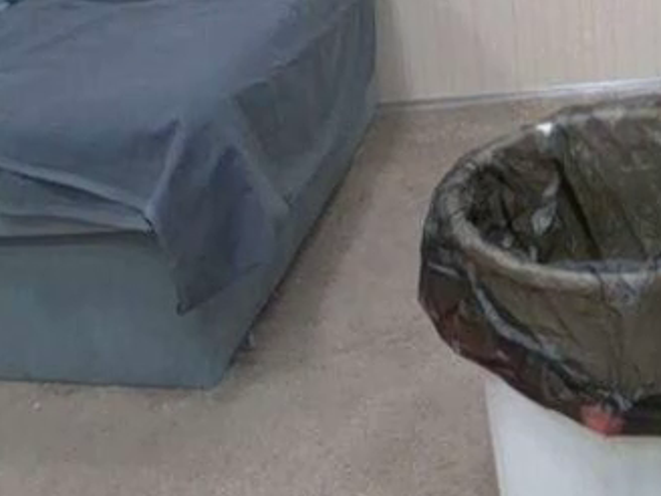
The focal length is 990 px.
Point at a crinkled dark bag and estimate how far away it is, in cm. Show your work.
Pixel: (567, 230)
Edge pixels: (548, 406), (647, 97)
Span in the image = sqrt((647 - 548)^2 + (406 - 97)^2) = 324 px
Actual span: about 25.2 cm
Depth = focal length * actual span / span in the image = 990 * 25.2 / 324 = 77.0 cm
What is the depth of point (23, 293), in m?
1.204
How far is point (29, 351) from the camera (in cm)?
123.8
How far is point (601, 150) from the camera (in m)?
0.834
